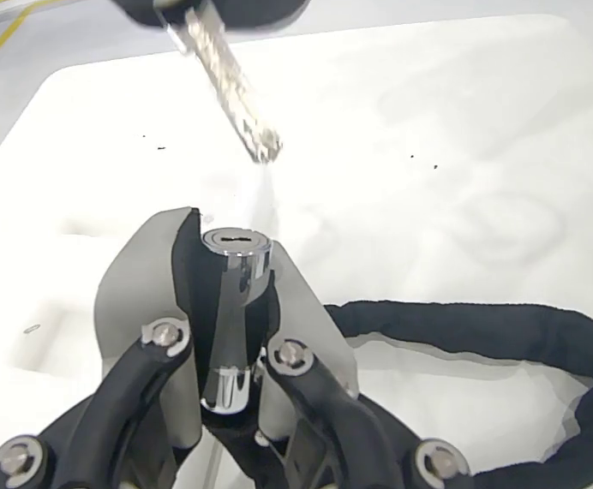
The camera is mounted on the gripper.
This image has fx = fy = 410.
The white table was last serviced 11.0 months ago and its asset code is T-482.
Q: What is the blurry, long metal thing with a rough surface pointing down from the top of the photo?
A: It is the blade of a key.
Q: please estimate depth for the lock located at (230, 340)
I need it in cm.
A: 11.2
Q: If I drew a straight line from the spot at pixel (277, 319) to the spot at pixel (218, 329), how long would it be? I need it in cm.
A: 1.7
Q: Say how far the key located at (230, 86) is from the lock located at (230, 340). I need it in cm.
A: 6.6
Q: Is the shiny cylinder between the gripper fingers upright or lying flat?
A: Upright
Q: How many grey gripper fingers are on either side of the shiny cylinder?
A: There are two grey gripper fingers.
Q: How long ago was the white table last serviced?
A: 11.0 months ago
